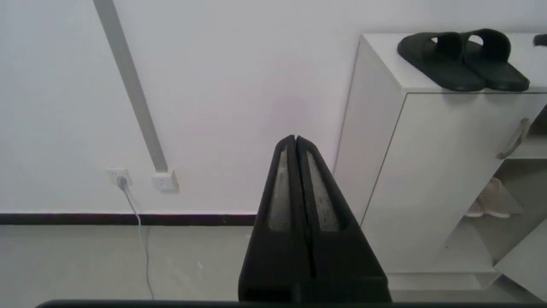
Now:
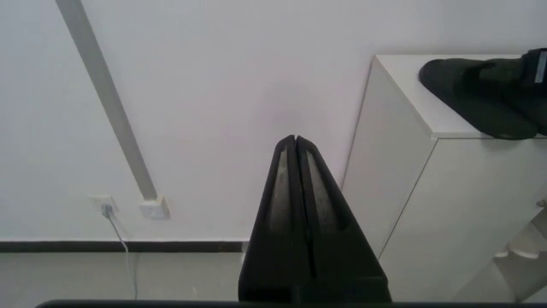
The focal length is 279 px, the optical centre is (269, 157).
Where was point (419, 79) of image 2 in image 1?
[397, 52]
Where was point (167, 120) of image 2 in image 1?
[179, 95]
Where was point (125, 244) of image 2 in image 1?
[138, 216]
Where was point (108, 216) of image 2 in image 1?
[123, 188]
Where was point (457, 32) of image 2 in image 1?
[433, 13]
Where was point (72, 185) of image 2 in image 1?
[92, 158]
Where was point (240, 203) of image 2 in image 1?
[243, 175]
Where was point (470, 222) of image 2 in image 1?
[443, 175]
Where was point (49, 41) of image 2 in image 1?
[79, 23]
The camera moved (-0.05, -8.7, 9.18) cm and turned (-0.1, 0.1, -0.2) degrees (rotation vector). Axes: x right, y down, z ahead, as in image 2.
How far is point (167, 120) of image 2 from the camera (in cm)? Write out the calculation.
In image 1: (179, 95)
Lens distortion: small
Without the rotation = (179, 95) rotated by (0.1, -0.1, 0.2) degrees = (179, 94)
Parallax in y = 94 - 120 = -26 px
Pixels from centre = 94 - 157 = -63 px
Depth = (focal length × move down - pixels from centre × move ahead) / parallax = (279 × (-8.7) - (-63) × 9.18) / (-26) = (-2427.3 - (-578.34)) / (-26) = -1848.96 / (-26) = 71.1 cm
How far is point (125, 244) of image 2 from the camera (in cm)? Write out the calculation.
In image 1: (138, 216)
Lens distortion: small
Without the rotation = (138, 216) rotated by (0.1, -0.1, 0.2) degrees = (137, 215)
Parallax in y = 215 - 244 = -29 px
Pixels from centre = 215 - 157 = 58 px
Depth = (focal length × move down - pixels from centre × move ahead) / parallax = (279 × (-8.7) - 58 × 9.18) / (-29) = (-2427.3 - 532.44) / (-29) = -2959.74 / (-29) = 102.1 cm
